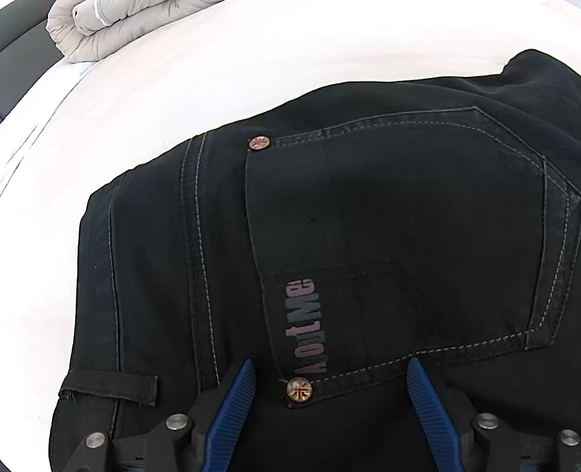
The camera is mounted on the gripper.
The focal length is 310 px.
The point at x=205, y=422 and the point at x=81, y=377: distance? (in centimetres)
11.5 cm

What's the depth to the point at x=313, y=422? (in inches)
4.3 in

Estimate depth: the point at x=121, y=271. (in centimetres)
15.4 cm

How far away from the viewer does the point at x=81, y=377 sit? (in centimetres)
13.0 cm

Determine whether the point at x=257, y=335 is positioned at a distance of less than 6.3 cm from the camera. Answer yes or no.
no

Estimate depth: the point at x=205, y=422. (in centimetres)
7.3 cm

